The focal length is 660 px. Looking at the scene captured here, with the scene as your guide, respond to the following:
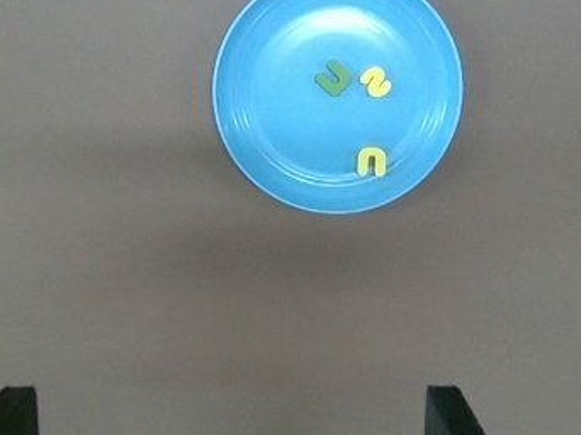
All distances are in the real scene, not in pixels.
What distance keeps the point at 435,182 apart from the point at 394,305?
0.382 feet

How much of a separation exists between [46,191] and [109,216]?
0.058 metres

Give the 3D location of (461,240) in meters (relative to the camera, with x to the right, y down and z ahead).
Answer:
(0.147, 0.019, 0.578)

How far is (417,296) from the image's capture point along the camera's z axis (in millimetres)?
595

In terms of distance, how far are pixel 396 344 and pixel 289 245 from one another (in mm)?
135

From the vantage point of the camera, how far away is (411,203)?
0.568 metres

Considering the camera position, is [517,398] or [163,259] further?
[517,398]

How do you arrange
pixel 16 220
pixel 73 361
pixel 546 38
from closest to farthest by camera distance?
pixel 546 38, pixel 16 220, pixel 73 361

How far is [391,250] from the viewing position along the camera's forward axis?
1.909ft

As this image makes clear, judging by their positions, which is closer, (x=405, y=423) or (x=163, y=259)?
(x=163, y=259)

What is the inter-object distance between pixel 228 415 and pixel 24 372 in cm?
19.3

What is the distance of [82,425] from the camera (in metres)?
0.636

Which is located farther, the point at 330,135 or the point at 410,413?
the point at 410,413

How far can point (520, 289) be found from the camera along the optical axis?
593mm

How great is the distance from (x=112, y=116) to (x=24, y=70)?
82mm

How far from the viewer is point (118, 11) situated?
517 millimetres

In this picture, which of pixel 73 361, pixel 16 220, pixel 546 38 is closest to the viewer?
pixel 546 38

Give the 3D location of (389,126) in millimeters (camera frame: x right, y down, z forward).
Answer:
(82, -76, 542)

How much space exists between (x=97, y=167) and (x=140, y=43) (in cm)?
11.3

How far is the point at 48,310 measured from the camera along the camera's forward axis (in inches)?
23.58

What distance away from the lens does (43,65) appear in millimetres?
530

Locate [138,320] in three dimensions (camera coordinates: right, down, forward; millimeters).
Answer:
(-137, 92, 602)

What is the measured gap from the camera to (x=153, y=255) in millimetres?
583
